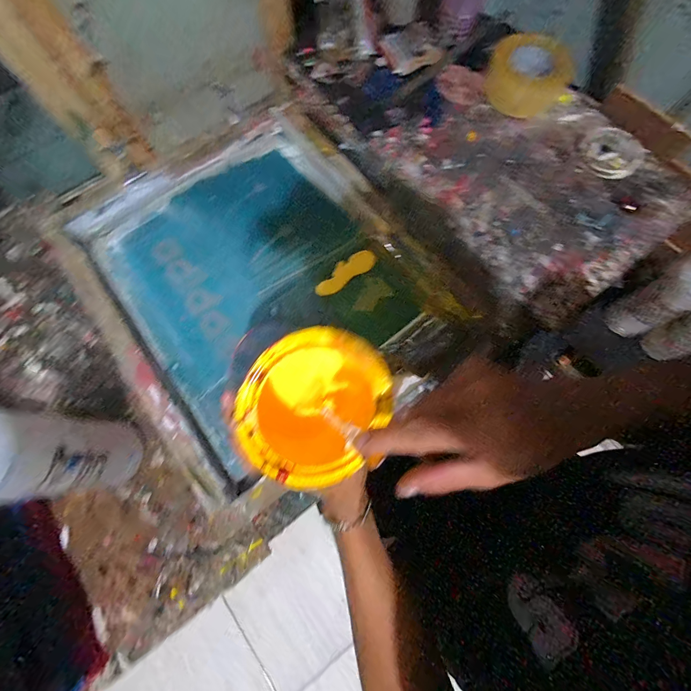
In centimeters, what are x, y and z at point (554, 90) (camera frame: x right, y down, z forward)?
(38.8, -47.2, 63.1)

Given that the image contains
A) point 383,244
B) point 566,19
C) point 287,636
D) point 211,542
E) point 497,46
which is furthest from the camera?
point 287,636

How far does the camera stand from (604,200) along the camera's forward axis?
576 mm

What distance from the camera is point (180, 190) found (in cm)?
58.1

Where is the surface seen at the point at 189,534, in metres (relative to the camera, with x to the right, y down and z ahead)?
(-0.200, 0.243, 0.438)

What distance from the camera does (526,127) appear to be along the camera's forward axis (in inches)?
24.41

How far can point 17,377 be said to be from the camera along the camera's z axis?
494 millimetres

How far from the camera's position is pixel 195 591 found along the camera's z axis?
42.8cm

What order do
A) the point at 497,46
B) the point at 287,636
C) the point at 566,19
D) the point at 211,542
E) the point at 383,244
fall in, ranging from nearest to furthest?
the point at 211,542 → the point at 383,244 → the point at 497,46 → the point at 566,19 → the point at 287,636

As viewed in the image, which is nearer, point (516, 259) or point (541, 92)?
point (516, 259)

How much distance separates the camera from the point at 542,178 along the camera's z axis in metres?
0.596

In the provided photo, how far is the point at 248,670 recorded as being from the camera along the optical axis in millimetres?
864

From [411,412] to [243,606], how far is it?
2.632 ft

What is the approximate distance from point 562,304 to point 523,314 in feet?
0.203

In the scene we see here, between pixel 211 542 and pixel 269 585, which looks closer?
pixel 211 542

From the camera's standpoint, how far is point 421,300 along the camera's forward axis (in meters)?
0.541

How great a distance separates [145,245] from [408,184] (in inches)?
17.65

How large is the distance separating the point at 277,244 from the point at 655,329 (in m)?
0.790

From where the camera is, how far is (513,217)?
22.60 inches

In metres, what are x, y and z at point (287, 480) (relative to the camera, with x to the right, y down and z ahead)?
(-0.040, 0.094, 0.237)

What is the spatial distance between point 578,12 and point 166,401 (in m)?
1.047

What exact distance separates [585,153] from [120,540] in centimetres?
93.8

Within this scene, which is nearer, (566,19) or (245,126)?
(245,126)
